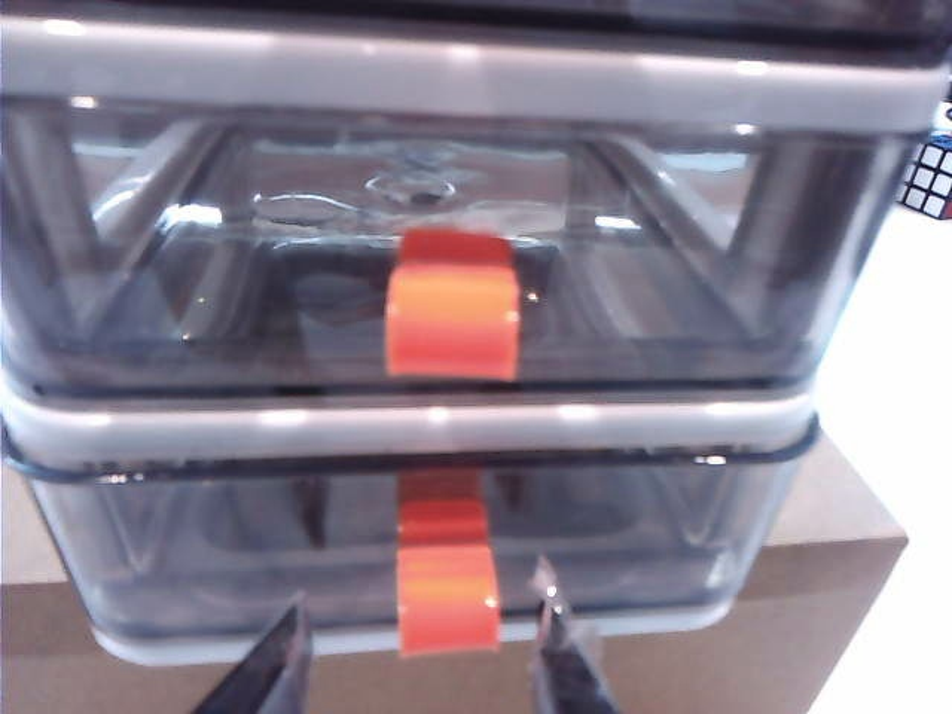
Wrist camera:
(1) Quick question, how long is the red-orange handle in centimeters?
Solution: 3
(2) At what distance from the camera does the red-orange handle appear in centimeters?
Solution: 11
